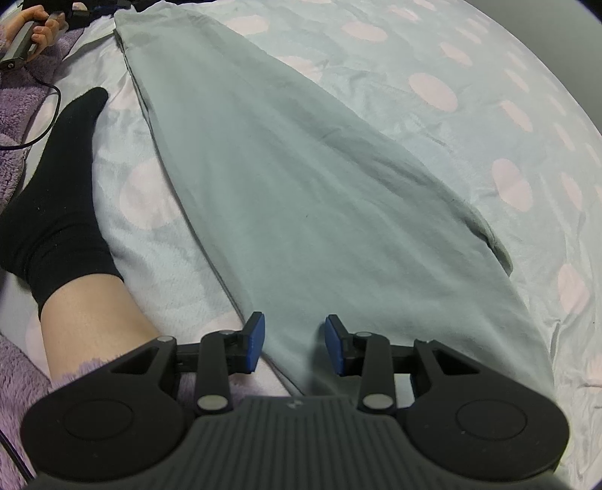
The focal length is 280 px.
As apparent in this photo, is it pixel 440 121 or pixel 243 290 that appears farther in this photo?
pixel 440 121

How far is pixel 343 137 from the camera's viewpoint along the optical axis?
21.2 centimetres

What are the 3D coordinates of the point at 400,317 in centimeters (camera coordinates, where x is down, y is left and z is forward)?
(4.1, -6.9, 16.9)

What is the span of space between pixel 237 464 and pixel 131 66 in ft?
1.303

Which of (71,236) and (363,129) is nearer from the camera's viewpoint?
(71,236)

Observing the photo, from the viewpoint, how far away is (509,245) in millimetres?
212

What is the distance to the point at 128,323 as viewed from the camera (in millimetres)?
142

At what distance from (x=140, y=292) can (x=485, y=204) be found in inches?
12.12

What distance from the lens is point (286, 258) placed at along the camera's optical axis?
18.3 centimetres

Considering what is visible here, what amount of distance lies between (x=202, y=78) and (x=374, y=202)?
0.707 feet

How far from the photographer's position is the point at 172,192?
0.205 metres

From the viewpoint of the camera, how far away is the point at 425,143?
24.1cm

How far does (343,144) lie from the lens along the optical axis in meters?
0.212

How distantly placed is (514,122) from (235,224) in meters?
0.421

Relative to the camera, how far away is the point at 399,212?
19.2 cm

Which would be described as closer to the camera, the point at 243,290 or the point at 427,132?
the point at 243,290

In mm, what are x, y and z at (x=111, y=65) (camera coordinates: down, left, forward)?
(-257, 250, 260)

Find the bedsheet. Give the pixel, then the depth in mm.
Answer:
(470,68), 325 mm

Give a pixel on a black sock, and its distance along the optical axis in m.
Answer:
(56, 196), 0.162 m
